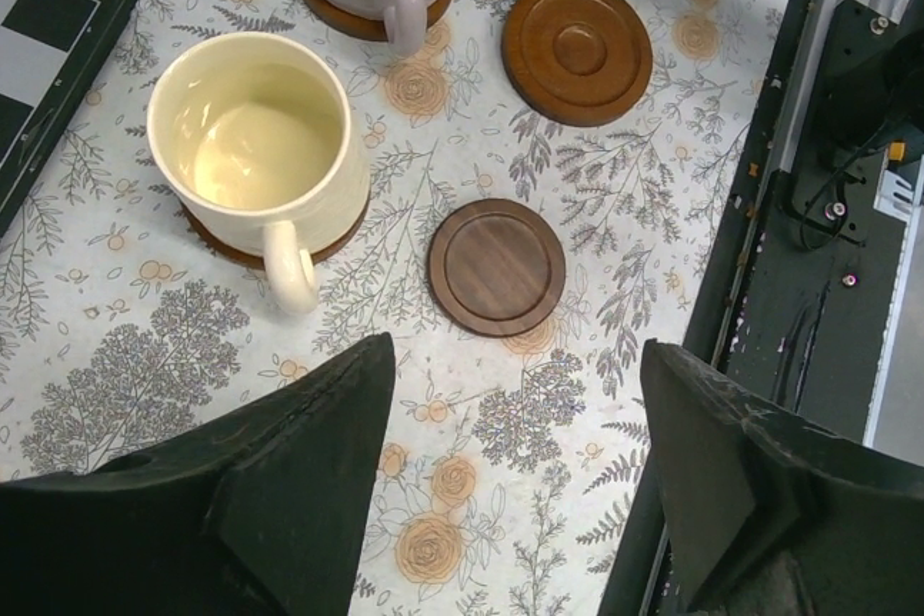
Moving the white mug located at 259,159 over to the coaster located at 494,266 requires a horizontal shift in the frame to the right.
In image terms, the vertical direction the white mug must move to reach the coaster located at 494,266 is down.
